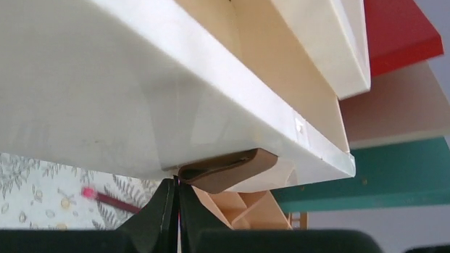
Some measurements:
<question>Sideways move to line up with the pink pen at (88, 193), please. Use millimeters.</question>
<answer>Looks like 88 millimeters left.</answer>
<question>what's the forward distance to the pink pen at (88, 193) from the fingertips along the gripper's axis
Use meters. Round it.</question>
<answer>0.08 meters in the pointing direction.</answer>
